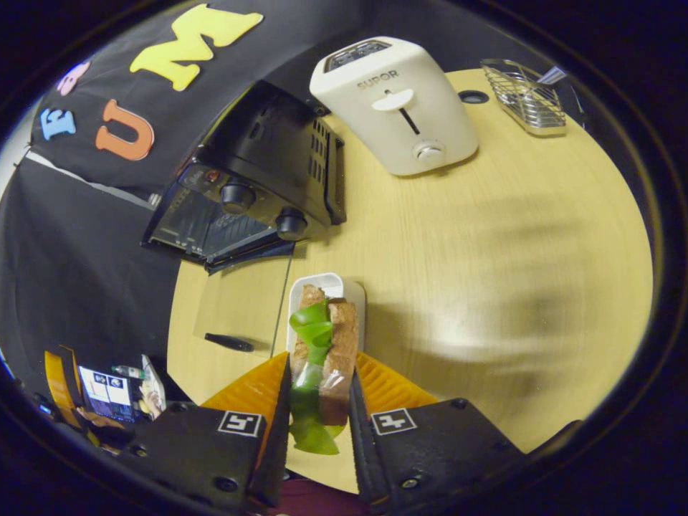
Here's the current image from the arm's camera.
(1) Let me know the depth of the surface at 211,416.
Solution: 55 millimetres
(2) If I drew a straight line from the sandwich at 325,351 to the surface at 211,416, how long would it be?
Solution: 67 millimetres
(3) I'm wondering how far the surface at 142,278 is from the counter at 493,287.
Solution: 1400 millimetres
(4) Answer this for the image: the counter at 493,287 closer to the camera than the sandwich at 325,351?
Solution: no
